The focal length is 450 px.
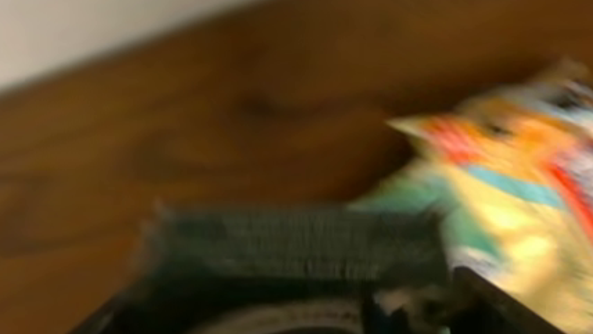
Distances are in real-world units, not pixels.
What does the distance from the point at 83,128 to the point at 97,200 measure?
4.9 centimetres

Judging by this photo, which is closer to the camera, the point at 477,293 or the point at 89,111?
the point at 477,293

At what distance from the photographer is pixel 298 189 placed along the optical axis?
11.15 inches

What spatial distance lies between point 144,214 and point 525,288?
0.727 ft

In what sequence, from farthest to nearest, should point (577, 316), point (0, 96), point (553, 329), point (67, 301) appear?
point (0, 96)
point (67, 301)
point (577, 316)
point (553, 329)

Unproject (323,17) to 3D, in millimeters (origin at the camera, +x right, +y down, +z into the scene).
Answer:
(19, -107, 319)

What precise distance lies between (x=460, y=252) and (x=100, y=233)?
206 mm

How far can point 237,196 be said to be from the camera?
27.9 cm

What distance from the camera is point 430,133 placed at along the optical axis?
25.8cm

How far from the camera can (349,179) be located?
11.32 inches

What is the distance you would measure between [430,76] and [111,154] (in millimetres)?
219

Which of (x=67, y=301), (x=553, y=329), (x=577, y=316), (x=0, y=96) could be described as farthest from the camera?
(x=0, y=96)

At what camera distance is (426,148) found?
0.257 metres

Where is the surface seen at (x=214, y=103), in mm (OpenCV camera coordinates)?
(-54, -42, 295)

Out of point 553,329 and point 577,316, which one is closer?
point 553,329

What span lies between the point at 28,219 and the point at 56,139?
0.052 meters

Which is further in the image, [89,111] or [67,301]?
[89,111]

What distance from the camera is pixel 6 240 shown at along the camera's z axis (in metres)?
0.261

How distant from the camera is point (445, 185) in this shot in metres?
0.254

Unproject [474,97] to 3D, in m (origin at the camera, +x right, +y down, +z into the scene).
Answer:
(0.123, -0.048, 0.311)

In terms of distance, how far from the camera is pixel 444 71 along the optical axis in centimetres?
31.5

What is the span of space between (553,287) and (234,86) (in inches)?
8.69

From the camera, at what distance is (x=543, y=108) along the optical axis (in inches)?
9.83
